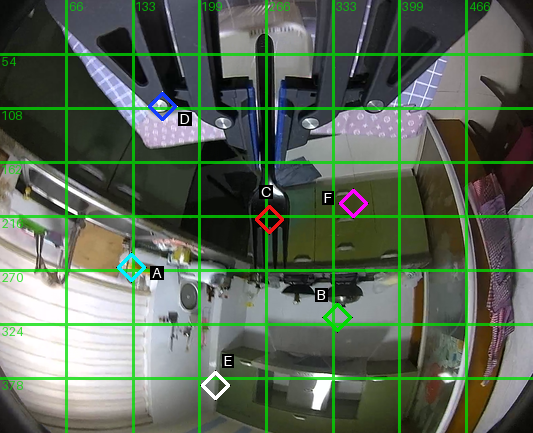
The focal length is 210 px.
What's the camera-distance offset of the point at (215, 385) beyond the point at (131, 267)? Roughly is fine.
That's about 362 mm.

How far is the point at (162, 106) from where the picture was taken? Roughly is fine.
The point at (162, 106) sits about 64 mm away.

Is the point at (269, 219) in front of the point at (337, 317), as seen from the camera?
Yes

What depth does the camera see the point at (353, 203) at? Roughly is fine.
1510 mm.

